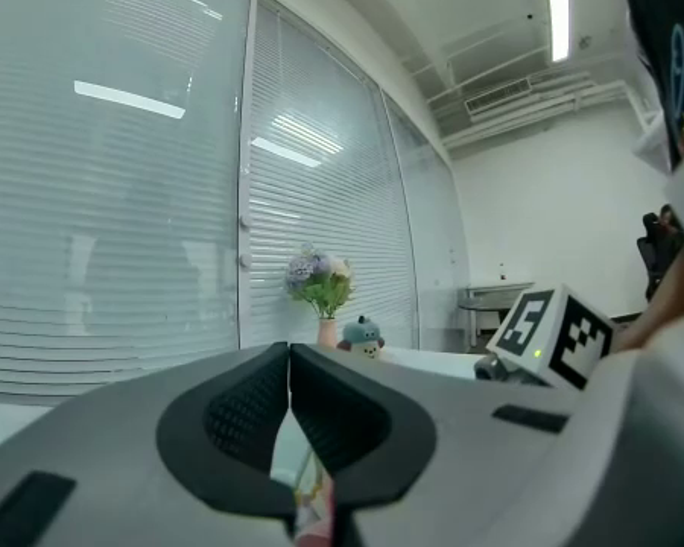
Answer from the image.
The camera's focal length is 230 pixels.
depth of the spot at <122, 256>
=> 308 millimetres
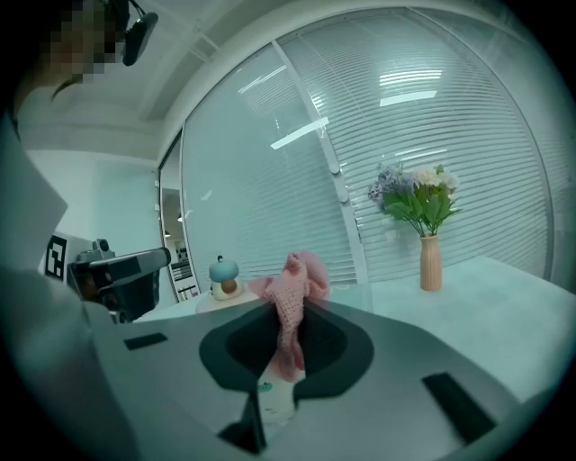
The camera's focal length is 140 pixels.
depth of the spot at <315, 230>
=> 477 millimetres
